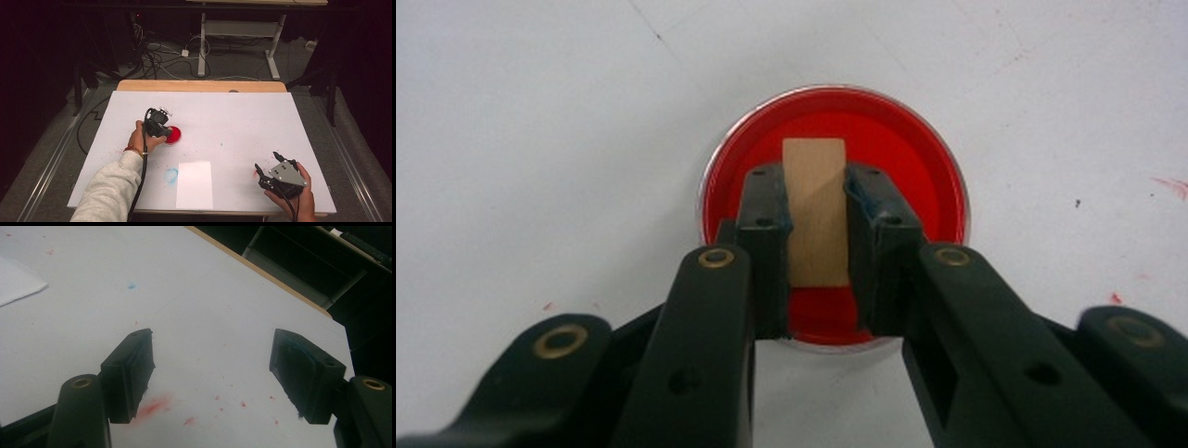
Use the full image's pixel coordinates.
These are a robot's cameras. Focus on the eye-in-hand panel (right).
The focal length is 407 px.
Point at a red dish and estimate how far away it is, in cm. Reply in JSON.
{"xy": [917, 175], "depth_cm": 12.1}
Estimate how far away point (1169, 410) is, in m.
0.050
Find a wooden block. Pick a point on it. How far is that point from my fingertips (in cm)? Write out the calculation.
Where the fingertips would meet: pixel (810, 207), depth ≈ 10.8 cm
Wooden block: pixel (813, 212), depth ≈ 10.3 cm
Forward = object depth - fingertip depth = 10.3 - 10.8 = -0.5 cm
Right of the fingertips ≈ 0.1 cm
Down from the fingertips ≈ 0.1 cm
Total distance = √(forward² + right² + down²) = √((-0.5)² + 0.1² + 0.1²) = 0.5 cm
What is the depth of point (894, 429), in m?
0.122
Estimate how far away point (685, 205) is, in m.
0.133
